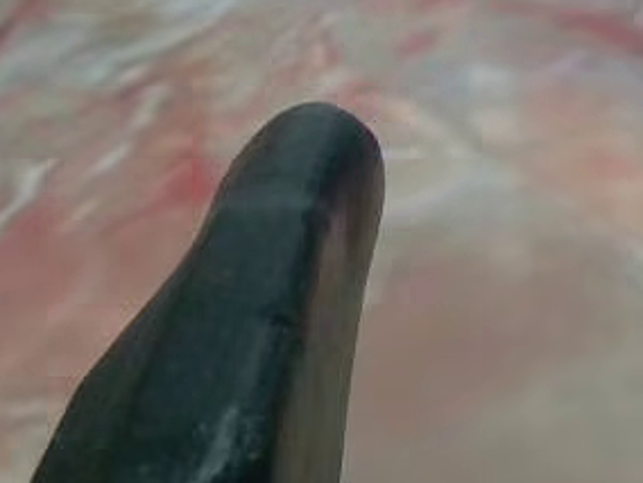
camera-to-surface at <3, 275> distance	313 millimeters
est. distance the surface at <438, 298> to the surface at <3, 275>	140 millimeters
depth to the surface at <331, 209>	82 millimeters
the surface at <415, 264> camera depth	277 millimeters
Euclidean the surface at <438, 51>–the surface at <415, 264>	144 millimeters
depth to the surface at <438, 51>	388 millimeters
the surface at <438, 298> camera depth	263 millimeters
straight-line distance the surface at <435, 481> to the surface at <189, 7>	325 millimeters
